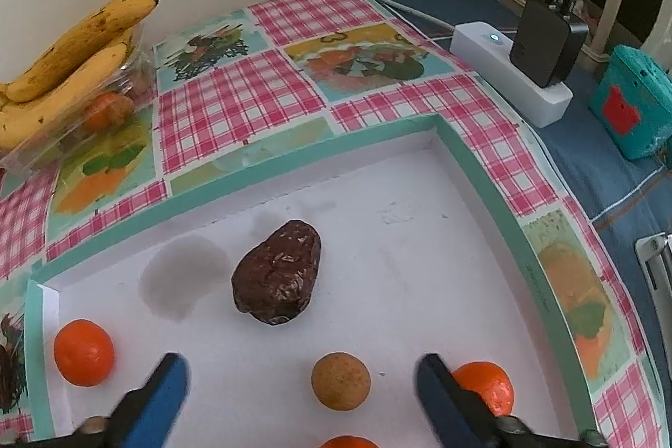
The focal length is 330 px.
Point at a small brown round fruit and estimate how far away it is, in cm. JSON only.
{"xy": [339, 379], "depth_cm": 13.6}
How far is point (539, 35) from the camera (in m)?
0.14
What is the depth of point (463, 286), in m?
0.16
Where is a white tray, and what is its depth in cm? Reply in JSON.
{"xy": [462, 232], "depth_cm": 17.2}
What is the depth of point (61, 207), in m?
0.23
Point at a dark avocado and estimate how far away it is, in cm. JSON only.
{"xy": [280, 273], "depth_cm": 14.8}
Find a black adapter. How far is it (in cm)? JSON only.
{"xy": [526, 59], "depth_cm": 17.2}
